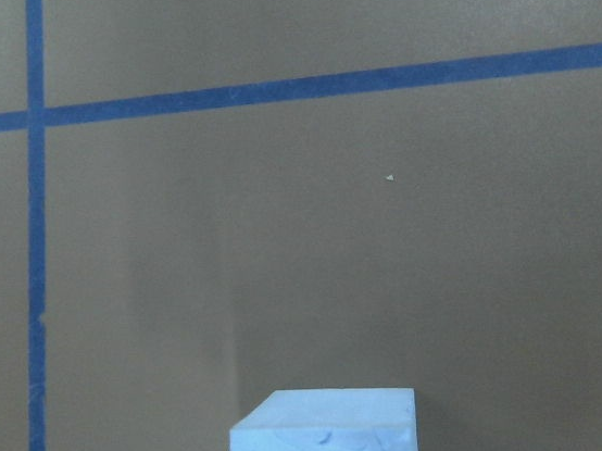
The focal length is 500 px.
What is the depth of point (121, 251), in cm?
24.7
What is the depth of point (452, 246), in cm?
21.5
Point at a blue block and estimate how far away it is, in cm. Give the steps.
Pixel: (313, 446)
Edges: (230, 447), (416, 447)
Size in the image = 416 − 230 = 186 px
Real size ≈ 6.2 cm
Distance from the camera = focal length × real size / size in the image = 500 × 6.2 / 186 = 16.7 cm
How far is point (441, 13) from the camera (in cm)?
22.1
